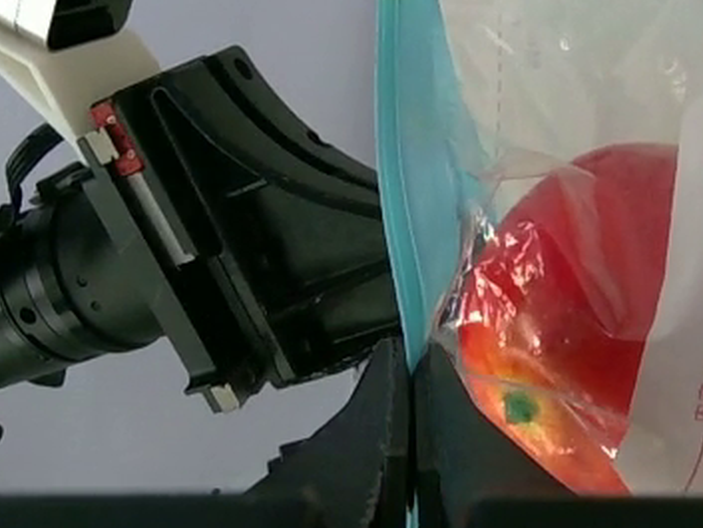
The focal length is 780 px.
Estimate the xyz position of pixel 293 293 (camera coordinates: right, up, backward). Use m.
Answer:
(-0.016, -0.009, -0.231)

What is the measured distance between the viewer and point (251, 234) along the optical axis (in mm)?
226

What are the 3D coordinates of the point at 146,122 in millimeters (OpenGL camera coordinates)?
(-55, 38, -215)

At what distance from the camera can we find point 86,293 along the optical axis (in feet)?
0.803

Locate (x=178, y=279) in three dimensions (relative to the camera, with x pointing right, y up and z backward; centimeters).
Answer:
(-4.8, -0.4, -22.3)

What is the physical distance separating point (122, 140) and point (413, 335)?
113mm

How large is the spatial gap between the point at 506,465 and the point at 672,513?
54 mm

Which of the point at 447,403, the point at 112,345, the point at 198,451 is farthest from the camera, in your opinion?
the point at 198,451

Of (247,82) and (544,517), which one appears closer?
(544,517)

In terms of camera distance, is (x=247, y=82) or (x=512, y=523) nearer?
(x=512, y=523)

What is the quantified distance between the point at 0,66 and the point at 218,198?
2.59 inches

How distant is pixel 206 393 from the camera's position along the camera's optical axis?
23.1 cm

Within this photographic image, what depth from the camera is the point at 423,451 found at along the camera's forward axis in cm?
9.4

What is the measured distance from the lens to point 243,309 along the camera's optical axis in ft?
0.752

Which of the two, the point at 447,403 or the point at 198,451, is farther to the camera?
the point at 198,451

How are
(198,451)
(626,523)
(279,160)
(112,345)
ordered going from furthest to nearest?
(198,451), (112,345), (279,160), (626,523)

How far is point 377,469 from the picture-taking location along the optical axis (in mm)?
85

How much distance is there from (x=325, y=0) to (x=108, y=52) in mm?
531

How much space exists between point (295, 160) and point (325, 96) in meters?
0.537

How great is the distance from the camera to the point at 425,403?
0.109 metres

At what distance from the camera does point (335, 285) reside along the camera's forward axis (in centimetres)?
22.9

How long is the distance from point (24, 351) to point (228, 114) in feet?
0.355

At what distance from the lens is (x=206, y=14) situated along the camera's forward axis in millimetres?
698
